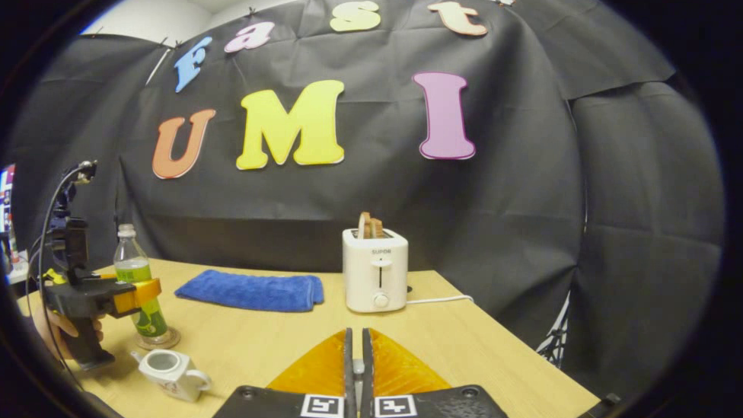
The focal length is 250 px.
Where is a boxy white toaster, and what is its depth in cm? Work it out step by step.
Position in the image: (376, 256)
Opposite edges: (343, 270), (406, 270)
Span in the image = 406 - 343 = 63 px
True span: about 12.8 cm
Depth = focal length * true span / span in the image = 250 * 12.8 / 63 = 50.8 cm
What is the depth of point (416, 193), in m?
0.683
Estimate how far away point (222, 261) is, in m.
0.823
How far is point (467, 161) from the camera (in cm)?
62.7
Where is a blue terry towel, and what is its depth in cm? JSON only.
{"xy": [240, 291], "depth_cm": 56.7}
